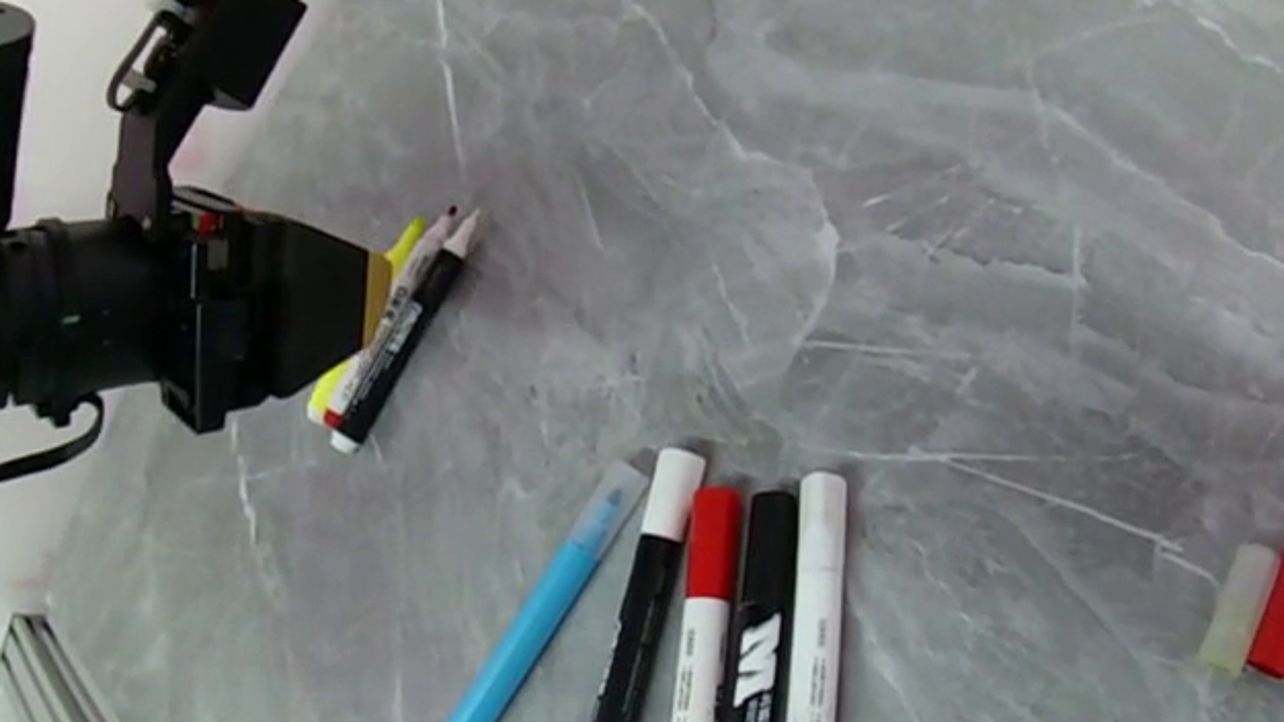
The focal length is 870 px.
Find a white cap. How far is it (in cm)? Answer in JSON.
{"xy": [679, 470], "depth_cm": 30.6}
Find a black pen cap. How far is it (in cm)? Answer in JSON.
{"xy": [770, 536], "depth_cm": 27.6}
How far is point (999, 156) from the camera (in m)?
0.289
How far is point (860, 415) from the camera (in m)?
0.287
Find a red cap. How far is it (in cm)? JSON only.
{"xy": [714, 522], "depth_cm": 28.7}
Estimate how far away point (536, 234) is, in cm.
41.2
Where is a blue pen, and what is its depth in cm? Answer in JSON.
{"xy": [622, 487], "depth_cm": 32.1}
